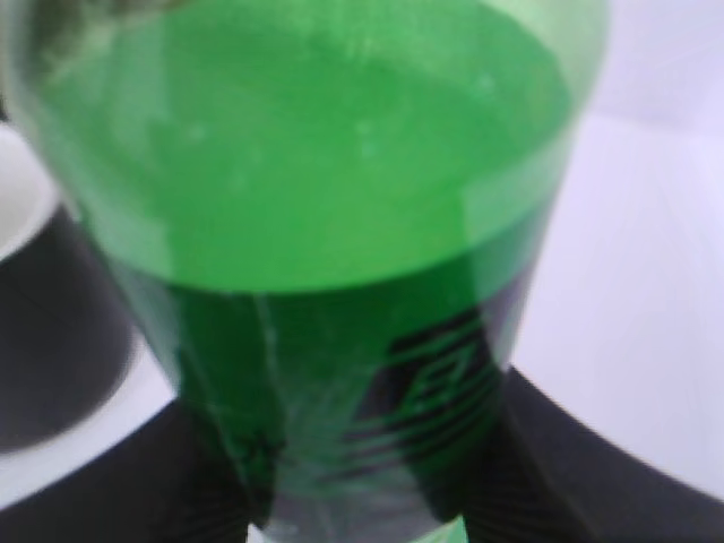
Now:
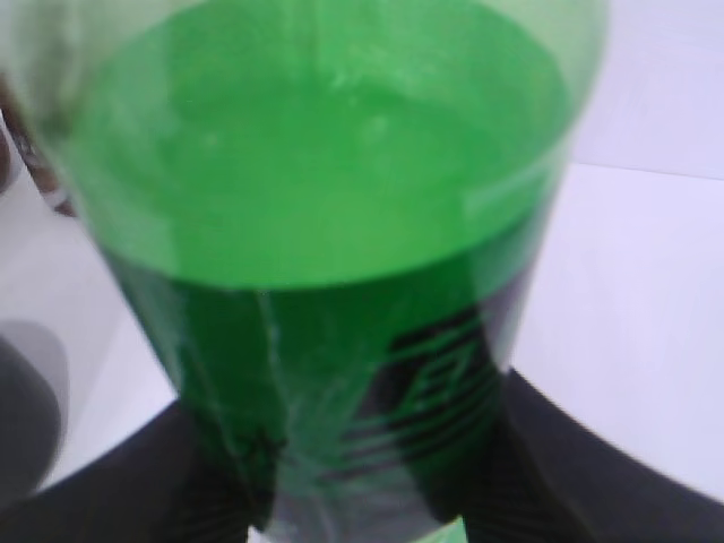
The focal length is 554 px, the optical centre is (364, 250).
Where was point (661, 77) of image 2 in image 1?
out of view
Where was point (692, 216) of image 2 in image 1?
out of view
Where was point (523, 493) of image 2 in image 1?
on the gripper
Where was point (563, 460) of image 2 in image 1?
on the gripper
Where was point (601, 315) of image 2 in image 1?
out of view
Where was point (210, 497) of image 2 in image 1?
on the gripper
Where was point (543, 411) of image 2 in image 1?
on the gripper
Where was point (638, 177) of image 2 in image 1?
out of view
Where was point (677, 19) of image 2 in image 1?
out of view
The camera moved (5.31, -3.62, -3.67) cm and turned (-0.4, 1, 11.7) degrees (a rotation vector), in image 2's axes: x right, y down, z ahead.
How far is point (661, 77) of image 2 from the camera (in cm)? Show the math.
Match in image 1: out of view, so can't triangulate
Estimated depth ≈ 36.5 cm
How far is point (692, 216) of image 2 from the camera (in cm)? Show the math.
Match in image 1: out of view, so can't triangulate
Estimated depth ≈ 37.6 cm
